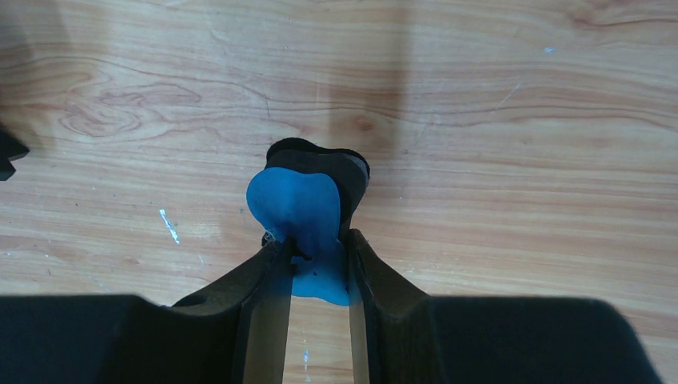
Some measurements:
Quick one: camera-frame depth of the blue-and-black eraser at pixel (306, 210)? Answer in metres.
About 0.111 metres.

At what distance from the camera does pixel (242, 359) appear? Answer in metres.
Roughly 0.061 metres.

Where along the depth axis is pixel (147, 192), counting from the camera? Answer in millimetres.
The camera is 199 millimetres from pixel (147, 192).

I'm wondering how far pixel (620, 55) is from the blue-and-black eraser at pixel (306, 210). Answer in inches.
Somewhere around 5.6 inches.

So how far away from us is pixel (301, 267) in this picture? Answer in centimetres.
About 12.6 centimetres from the camera.

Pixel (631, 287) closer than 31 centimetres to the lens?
yes

